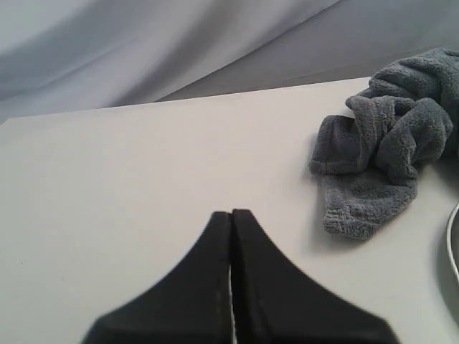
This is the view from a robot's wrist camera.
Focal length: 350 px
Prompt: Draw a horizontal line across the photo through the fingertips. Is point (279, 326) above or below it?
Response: In the photo, point (279, 326) is below the fingertips.

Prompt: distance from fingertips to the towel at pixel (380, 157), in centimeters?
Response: The towel at pixel (380, 157) lies roughly 33.8 centimeters from the fingertips.

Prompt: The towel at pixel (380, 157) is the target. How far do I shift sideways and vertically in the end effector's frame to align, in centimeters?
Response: To line the gripper up with the towel at pixel (380, 157) in its own frame, it should move 17.3 centimeters right and 7.3 centimeters down.

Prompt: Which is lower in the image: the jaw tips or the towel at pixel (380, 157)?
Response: The jaw tips are lower in the image.

